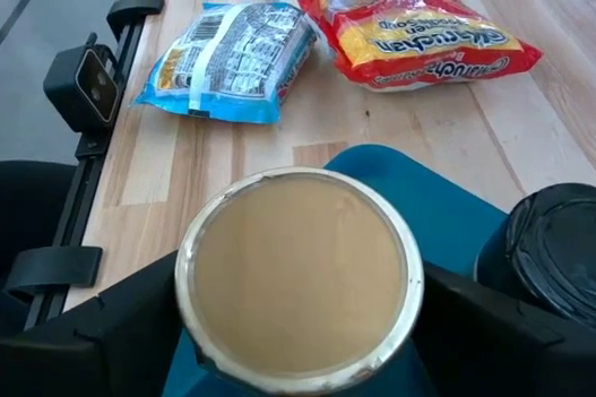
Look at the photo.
Prompt: Please work out how wide the gold lid at <301, 272> is. Use cm.
Response: 5.6 cm

Prompt: How far do you reckon the gold lid at <301, 272> is from the black-lidded jar at <567, 255>? Use cm.
Response: 6.4 cm

Prompt: Could you estimate how far the gold lid at <301, 272> is from the camera? Use cm.
Response: 8.5 cm

Prompt: Depth estimate for the black-lidded jar at <567, 255>, please. Use cm.
Response: 8.7 cm

